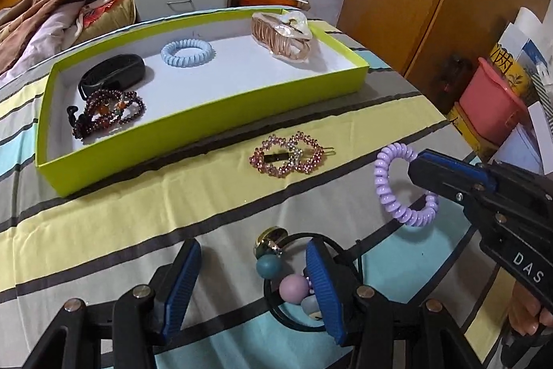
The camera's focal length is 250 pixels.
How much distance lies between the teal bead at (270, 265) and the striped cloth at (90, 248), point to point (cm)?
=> I get 10.1 centimetres.
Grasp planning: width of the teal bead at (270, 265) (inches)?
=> Maybe 0.5 inches.
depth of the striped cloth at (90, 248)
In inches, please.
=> About 4.5 inches.
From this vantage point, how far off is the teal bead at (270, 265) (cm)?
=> About 11.2 centimetres from the camera.
